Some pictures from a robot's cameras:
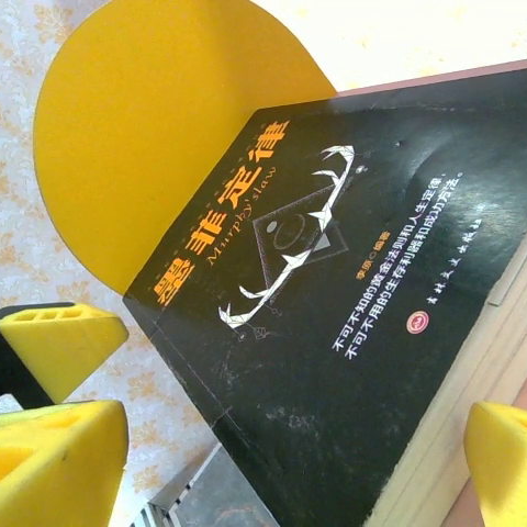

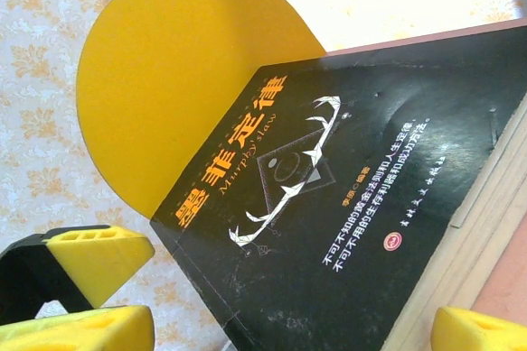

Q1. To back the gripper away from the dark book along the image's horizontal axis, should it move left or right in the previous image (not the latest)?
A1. Left.

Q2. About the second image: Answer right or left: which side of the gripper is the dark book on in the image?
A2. Right.

